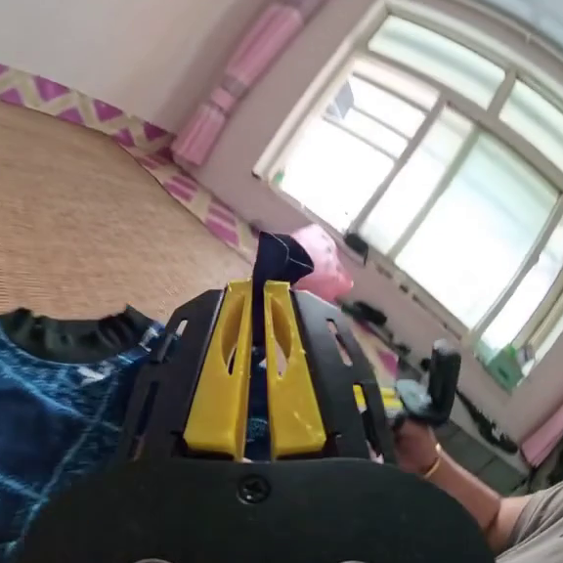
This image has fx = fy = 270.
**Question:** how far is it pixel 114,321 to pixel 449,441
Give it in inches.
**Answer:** roughly 74.8 inches

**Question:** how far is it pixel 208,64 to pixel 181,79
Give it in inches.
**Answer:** roughly 10.6 inches

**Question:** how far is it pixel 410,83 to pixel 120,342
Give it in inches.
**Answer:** roughly 89.3 inches

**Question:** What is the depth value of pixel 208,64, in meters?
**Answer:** roughly 1.735 meters

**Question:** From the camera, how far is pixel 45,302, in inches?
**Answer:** roughly 13.4 inches

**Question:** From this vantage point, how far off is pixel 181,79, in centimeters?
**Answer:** roughly 168.9 centimeters

